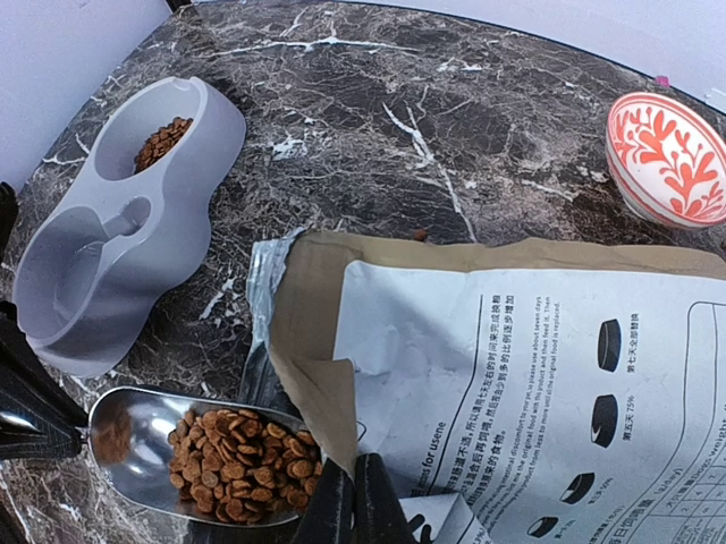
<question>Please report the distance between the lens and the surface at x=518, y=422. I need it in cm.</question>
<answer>It's about 11.3 centimetres away.</answer>
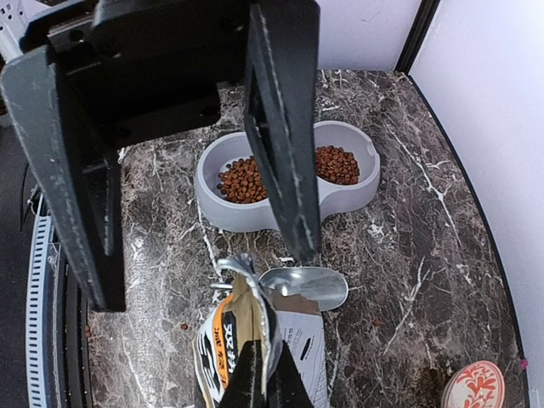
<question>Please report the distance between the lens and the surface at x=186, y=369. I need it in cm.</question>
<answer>It's about 33.9 centimetres away.</answer>
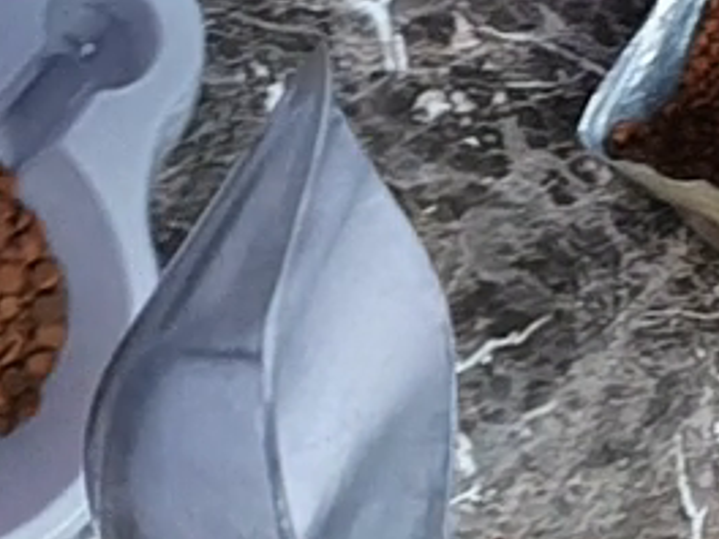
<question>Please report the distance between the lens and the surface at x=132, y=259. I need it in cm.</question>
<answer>It's about 24.1 centimetres away.</answer>
